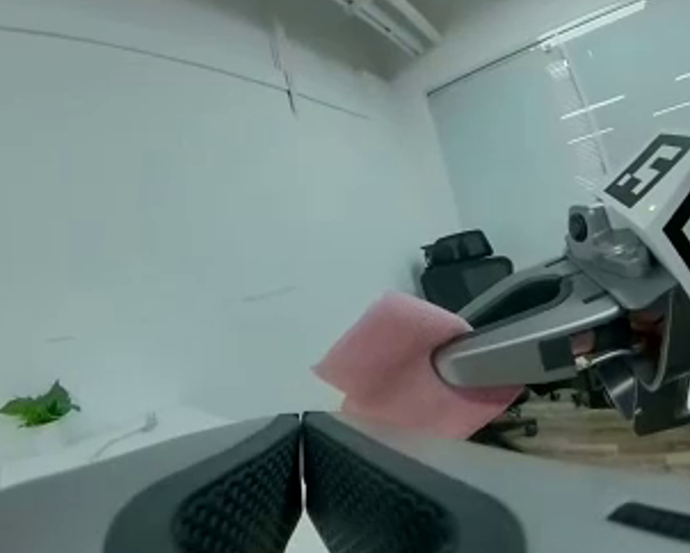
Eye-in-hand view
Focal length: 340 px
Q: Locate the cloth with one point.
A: 396,357
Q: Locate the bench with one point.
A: not in view
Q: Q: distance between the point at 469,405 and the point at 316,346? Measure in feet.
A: 4.8
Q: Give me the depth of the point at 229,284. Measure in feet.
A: 4.3
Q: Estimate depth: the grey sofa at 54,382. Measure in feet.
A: not in frame
